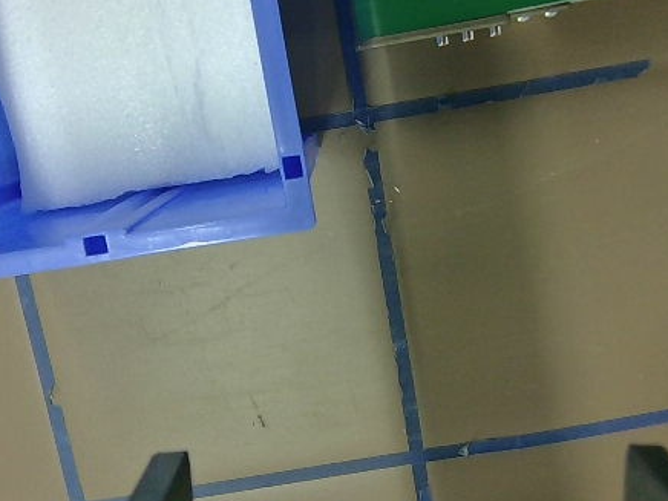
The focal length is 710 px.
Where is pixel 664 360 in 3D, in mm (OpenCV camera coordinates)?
(227, 76, 490)

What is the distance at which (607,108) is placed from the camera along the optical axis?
0.45m

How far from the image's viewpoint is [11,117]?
422mm

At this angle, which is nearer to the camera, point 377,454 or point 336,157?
point 336,157

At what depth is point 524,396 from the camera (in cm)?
49.6

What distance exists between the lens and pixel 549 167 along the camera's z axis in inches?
18.09

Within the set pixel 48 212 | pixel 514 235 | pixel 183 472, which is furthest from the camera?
pixel 514 235

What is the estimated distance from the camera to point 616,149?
45.7cm

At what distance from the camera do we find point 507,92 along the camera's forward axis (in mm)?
448

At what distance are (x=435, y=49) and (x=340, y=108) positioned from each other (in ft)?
0.23

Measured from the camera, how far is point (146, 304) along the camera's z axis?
0.48 m

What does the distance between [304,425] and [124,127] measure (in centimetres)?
23.4

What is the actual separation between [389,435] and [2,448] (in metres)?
0.27

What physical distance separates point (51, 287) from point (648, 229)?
0.40m

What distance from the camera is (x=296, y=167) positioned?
1.056 ft

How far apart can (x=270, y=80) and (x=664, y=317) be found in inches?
12.80

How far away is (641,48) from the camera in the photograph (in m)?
0.44

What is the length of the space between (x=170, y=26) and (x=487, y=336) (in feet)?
0.94

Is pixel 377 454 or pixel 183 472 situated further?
pixel 377 454

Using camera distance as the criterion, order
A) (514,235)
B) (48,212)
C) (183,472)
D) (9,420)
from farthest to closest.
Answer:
(9,420) > (514,235) > (48,212) > (183,472)

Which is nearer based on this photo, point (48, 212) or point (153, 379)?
point (48, 212)

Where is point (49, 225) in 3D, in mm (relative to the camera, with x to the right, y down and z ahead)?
(-156, -14, 393)

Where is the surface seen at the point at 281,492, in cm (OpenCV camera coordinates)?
(-3.7, 17.1, 51.5)
